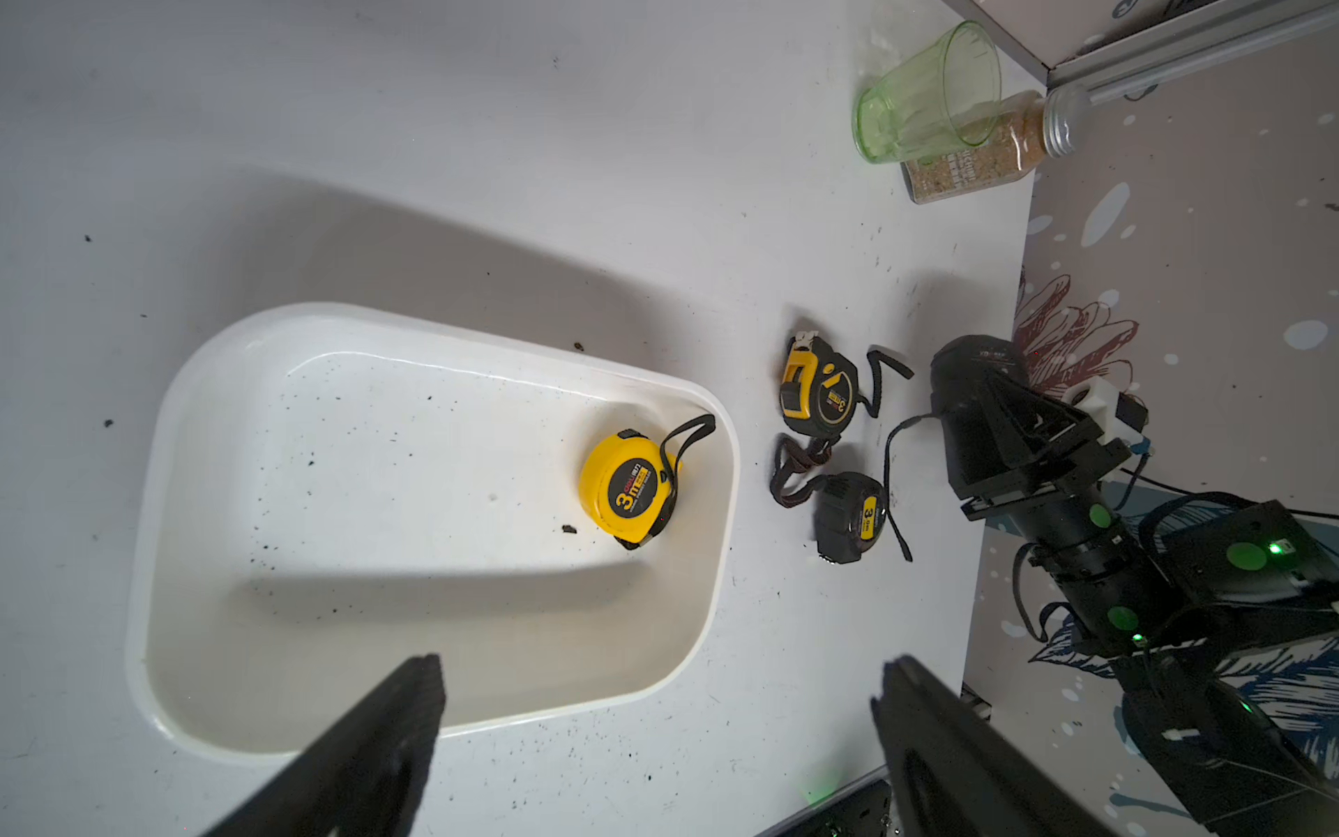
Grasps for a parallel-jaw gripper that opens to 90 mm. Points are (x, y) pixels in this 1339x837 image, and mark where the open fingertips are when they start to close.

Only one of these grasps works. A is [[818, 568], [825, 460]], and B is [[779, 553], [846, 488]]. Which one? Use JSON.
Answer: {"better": "A", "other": "finger_hits_object"}

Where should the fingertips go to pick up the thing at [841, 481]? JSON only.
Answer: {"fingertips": [[807, 548], [861, 470]]}

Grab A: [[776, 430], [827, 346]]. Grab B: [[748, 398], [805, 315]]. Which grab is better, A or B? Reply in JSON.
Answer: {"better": "A", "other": "slips"}

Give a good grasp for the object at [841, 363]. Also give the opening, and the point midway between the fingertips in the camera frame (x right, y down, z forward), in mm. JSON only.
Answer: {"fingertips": [[796, 447], [810, 327]], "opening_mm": 90, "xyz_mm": [112, -16, 374]}

